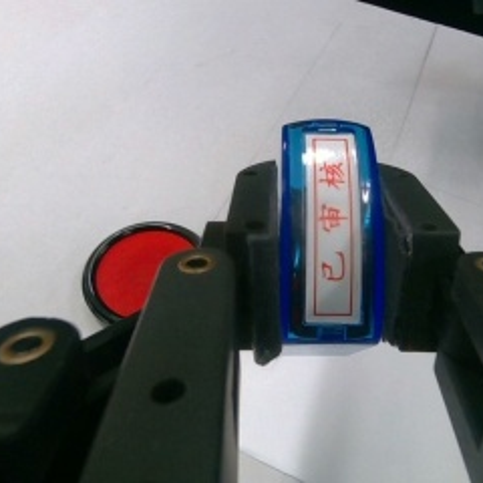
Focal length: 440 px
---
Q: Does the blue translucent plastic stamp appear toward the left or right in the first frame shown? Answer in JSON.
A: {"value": "right"}
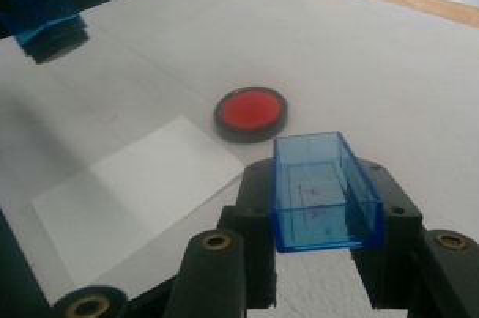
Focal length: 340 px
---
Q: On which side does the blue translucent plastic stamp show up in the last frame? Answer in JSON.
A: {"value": "right"}
